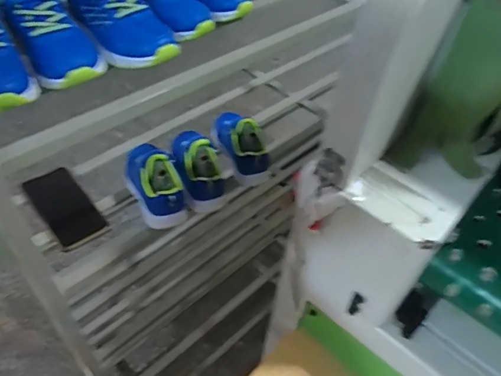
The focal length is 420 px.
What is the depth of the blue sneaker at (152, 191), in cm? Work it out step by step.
Edges: (137, 146), (174, 226)
Physical size parallel to the image plane ≈ 13.7 cm
Size in pixels = √((174 − 137)² + (226 − 146)²) = 88 px
Depth = focal length × physical size ÷ size in pixels = 420 × 13.7 ÷ 88 = 65.4 cm
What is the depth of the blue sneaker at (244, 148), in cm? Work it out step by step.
Edges: (223, 112), (265, 181)
Physical size parallel to the image plane ≈ 13.8 cm
Size in pixels = √((265 − 223)² + (181 − 112)²) = 81 px
Depth = focal length × physical size ÷ size in pixels = 420 × 13.8 ÷ 81 = 71.6 cm
